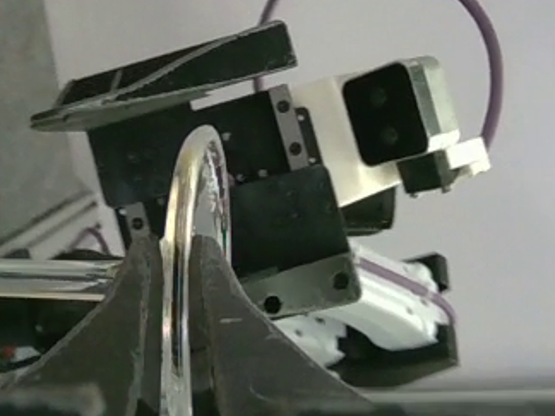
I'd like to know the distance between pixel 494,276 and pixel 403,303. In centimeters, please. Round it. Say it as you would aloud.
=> thirty-four centimetres
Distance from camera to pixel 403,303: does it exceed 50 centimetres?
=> yes
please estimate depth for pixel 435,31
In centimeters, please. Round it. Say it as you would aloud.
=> eighty-four centimetres
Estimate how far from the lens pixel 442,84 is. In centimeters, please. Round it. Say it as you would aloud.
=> thirty-four centimetres
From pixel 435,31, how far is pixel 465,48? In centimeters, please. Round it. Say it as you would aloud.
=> four centimetres
